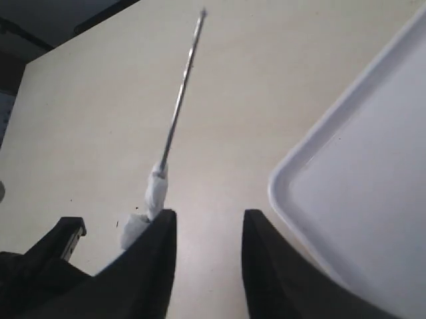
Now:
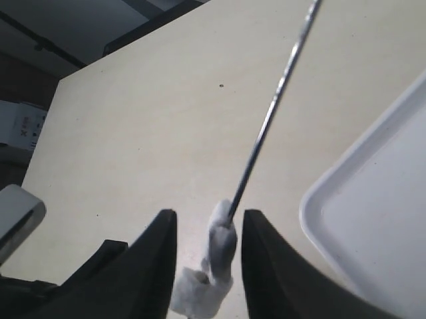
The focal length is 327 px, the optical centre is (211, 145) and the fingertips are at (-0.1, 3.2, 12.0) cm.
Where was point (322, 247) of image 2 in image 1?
[290, 221]
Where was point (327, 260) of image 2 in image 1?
[295, 233]
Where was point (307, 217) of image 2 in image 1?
[276, 192]
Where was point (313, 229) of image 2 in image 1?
[281, 204]
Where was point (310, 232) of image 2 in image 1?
[278, 207]
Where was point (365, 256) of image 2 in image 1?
[330, 228]
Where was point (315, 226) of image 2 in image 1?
[283, 201]
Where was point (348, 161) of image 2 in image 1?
[314, 137]
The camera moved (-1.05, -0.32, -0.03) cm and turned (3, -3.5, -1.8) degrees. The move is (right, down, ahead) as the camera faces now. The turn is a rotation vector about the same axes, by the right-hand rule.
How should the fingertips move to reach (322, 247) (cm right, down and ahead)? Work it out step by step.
In image 1: (290, 221)
Lens distortion: small
Corrected for the turn = (290, 221) rotated by (-3, 3.5, 1.8) degrees = (310, 244)
Shift in x = 310 - 322 = -12 px
Pixels from centre = 310 - 211 = 99 px
Depth = (focal length × move right - pixels from centre × move ahead) / shift = (327 × (-1.05) - 99 × (-0.03)) / (-12) = (-343.35 - (-2.97)) / (-12) = -340.38 / (-12) = 28.4 cm
Right of the camera = (x - centre x) × depth / focal length = (322 - 211) × 28.4 / 327 = 9.6 cm
Down from the camera = (y - centre y) × depth / focal length = (247 - 145) × 28.4 / 327 = 8.9 cm
From the fingertips = (right, down, depth) - fingertips = (9.6, 8.9, 28.4) - (-0.1, 3.2, 12.0) = (9.7, 5.7, 16.4) cm
Between the fingers? no
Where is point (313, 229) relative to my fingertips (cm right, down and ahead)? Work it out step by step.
In image 1: (281, 204)
Lens distortion: small
Corrected for the turn = (281, 204) rotated by (-3, 3.5, 1.8) degrees = (301, 225)
Shift in x = 301 - 313 = -12 px
Pixels from centre = 301 - 211 = 90 px
Depth = (focal length × move right - pixels from centre × move ahead) / shift = (327 × (-1.05) - 90 × (-0.03)) / (-12) = (-343.35 - (-2.7)) / (-12) = -340.65 / (-12) = 28.4 cm
Right of the camera = (x - centre x) × depth / focal length = (313 - 211) × 28.4 / 327 = 8.9 cm
Down from the camera = (y - centre y) × depth / focal length = (229 - 145) × 28.4 / 327 = 7.3 cm
From the fingertips = (right, down, depth) - fingertips = (8.9, 7.3, 28.4) - (-0.1, 3.2, 12.0) = (9.0, 4.1, 16.4) cm
Between the fingers? no
